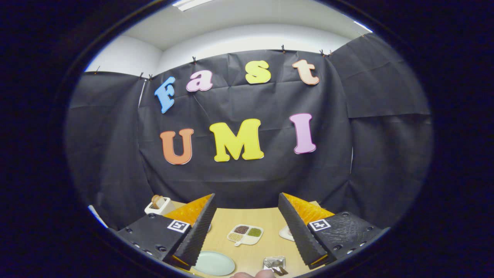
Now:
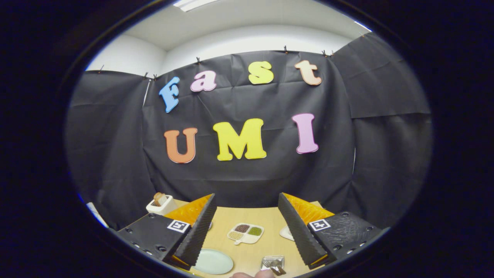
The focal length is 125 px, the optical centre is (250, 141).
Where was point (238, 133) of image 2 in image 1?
[235, 134]
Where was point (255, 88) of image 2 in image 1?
[252, 87]
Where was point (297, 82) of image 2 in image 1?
[295, 81]
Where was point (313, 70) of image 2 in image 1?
[311, 69]
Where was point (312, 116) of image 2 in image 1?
[309, 116]
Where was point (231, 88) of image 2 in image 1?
[227, 87]
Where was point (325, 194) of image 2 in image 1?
[324, 194]
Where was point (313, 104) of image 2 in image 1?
[310, 104]
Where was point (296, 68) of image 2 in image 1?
[294, 67]
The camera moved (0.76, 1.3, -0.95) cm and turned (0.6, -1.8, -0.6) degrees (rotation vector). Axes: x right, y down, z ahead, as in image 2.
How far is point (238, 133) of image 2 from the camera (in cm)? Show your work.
Same point in image 1: (235, 134)
Lens distortion: small
Corrected for the turn = (235, 134) rotated by (-0.6, 1.8, 0.6) degrees = (239, 135)
Shift in y = 135 − 133 = 2 px, too small to triangulate
Estimated depth ≈ 82.6 cm
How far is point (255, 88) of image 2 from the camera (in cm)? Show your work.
Same point in image 1: (252, 87)
Lens distortion: too large to triangulate
Estimated depth ≈ 82.0 cm
